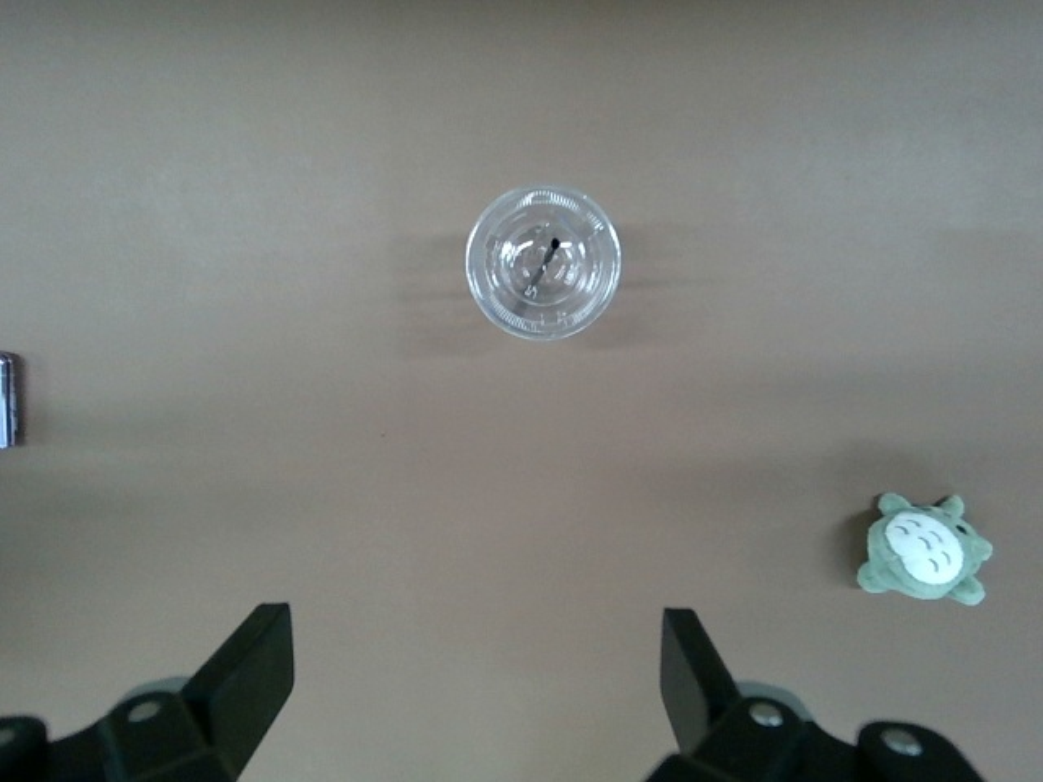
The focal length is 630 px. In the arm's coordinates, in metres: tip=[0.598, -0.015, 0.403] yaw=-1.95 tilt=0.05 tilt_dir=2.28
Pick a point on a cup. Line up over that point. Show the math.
Cup: at (545, 264)
Where the gripper would land: (519, 388)
Offset right in the picture ~ 0.021 m
Offset up in the picture ~ 0.101 m
Picture right, in the arm's axes = (cos(yaw), sin(yaw)) = (cos(-1.95), sin(-1.95)) = (-0.370, -0.929)
Picture up, in the arm's axes = (-sin(yaw), cos(yaw)) = (0.929, -0.370)
Move = offset right * picture right + offset up * picture up = 0.021 * (-0.370, -0.929) + 0.101 * (0.929, -0.370) = (0.086, -0.057) m
Target = tip + move = (0.598, -0.015) + (0.086, -0.057) = (0.684, -0.072) m
Distance to move = sqrt(0.086**2 + (-0.057)**2) = 0.103 m
Already lined up (within 0.02 m)? 0.103 >= 0.02, so no
